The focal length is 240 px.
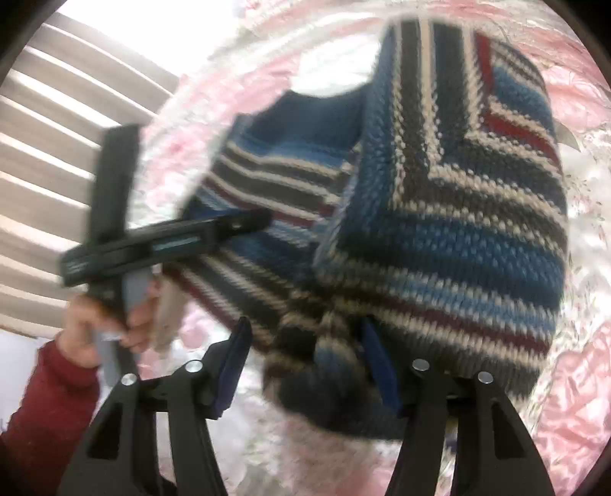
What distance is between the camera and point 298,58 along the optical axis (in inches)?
10.66

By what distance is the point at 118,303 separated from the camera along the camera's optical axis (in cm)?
14.4

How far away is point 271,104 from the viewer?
259 millimetres

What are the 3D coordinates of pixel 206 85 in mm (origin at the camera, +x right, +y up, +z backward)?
(-252, 441, -430)

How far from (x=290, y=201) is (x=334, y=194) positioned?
0.043 m

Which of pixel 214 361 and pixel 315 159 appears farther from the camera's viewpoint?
pixel 315 159

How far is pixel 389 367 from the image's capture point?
0.256ft

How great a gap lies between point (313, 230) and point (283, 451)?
19.0 centimetres

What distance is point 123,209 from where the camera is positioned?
4.64 inches

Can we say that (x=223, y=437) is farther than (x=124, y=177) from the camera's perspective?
Yes

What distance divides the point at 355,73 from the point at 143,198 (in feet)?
1.445

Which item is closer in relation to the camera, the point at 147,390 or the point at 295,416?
the point at 147,390

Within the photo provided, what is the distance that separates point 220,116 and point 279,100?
0.466 ft

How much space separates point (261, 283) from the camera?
19.3cm

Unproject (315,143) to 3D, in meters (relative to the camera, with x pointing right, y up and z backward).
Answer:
(0.009, 0.111, -0.205)

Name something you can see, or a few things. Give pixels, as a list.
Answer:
- red sleeve (42, 405)

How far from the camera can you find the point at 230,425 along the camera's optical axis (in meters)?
0.172

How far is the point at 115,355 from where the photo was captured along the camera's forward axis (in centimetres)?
14.2
